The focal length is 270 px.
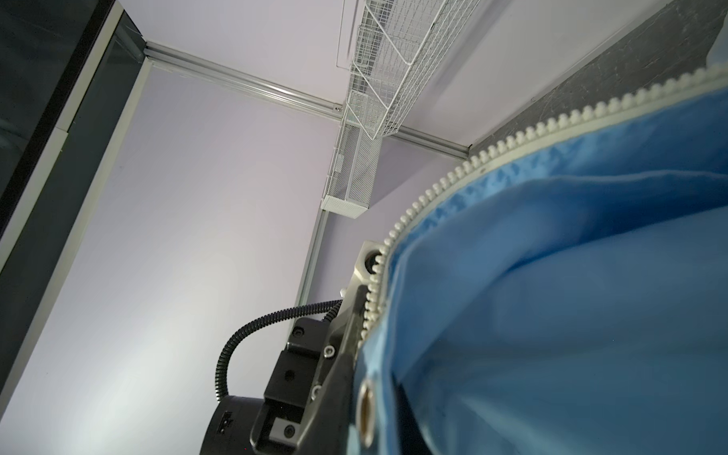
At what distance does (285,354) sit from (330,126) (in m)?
0.702

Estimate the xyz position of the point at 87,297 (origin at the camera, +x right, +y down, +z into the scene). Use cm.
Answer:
(-63.7, 15.0, 62.7)

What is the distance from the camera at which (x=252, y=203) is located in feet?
2.347

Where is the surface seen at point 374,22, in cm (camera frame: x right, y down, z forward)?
(1.8, -34.6, 46.9)

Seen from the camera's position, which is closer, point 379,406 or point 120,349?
point 379,406

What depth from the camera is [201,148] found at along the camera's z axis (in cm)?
71.3

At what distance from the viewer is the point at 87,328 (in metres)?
0.620

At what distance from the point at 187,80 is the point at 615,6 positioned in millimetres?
934

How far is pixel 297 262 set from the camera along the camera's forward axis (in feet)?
2.336

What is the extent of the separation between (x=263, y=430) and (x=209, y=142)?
747 millimetres

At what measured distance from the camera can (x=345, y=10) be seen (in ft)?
1.559

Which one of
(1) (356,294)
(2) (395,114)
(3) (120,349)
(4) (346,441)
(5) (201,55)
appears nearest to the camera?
(4) (346,441)

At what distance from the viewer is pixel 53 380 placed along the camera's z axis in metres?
0.598

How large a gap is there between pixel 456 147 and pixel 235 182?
65.0 cm

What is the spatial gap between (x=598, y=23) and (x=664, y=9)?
8.4 centimetres

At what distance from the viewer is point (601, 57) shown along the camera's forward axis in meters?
0.421

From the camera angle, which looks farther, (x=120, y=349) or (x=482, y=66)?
(x=120, y=349)

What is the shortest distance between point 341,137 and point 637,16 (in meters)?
0.591

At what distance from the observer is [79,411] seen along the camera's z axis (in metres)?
0.599

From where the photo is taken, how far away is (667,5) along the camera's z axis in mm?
341

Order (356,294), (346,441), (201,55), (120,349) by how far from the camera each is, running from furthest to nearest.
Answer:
(201,55)
(120,349)
(356,294)
(346,441)

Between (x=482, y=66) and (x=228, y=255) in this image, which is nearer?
(x=482, y=66)

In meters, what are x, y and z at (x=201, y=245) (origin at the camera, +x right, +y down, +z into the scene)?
(-0.409, 0.041, 0.682)
